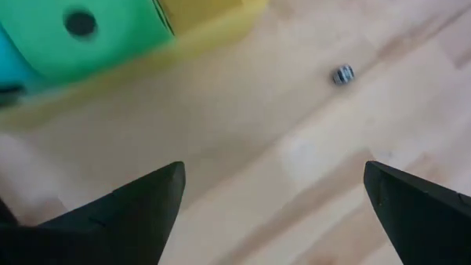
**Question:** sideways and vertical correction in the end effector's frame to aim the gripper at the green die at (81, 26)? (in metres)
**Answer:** Left 0.105 metres / up 0.060 metres

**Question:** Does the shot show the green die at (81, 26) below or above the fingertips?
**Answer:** Above

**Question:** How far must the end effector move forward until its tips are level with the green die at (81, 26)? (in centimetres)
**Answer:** 5.2 centimetres

